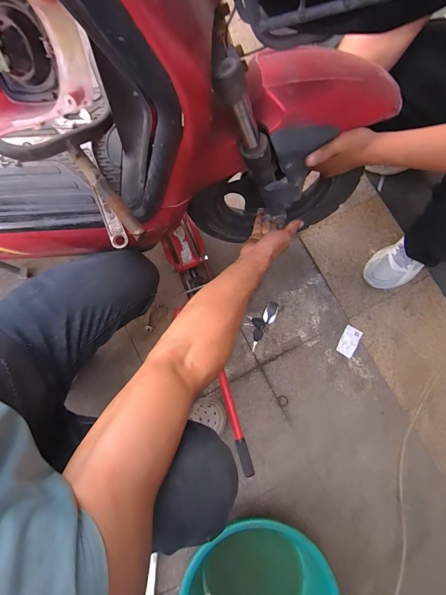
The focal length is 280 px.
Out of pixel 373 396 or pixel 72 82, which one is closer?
pixel 72 82

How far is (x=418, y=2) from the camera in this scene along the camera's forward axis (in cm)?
21.9

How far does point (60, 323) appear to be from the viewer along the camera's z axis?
50.3cm

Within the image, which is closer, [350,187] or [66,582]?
[66,582]

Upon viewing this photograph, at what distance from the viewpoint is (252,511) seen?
732mm

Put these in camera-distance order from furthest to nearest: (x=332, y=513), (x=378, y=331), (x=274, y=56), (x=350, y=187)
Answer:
(x=378, y=331)
(x=332, y=513)
(x=350, y=187)
(x=274, y=56)

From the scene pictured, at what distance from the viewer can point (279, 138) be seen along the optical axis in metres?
0.41

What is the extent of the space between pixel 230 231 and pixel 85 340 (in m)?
0.42

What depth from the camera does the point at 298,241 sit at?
0.88 m

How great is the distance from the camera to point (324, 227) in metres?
0.89

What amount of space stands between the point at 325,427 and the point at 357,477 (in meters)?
0.14

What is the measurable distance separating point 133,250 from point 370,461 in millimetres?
798

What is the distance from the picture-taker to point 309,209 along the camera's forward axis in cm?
70.4

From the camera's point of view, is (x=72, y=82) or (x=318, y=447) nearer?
(x=72, y=82)

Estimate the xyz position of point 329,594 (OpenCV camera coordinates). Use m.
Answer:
(0.244, 0.684, 0.642)

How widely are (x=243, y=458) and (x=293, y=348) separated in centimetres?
34.3

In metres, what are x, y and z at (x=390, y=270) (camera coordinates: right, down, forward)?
(0.480, -0.077, 0.802)

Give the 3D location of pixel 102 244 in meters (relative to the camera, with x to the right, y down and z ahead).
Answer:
(-0.248, -0.110, 0.575)

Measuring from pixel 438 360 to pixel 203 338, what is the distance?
2.530ft

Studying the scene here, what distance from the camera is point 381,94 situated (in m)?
0.42

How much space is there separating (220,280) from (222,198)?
258mm

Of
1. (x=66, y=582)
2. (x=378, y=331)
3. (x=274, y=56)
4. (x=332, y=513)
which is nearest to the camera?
(x=66, y=582)

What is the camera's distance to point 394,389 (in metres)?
0.79
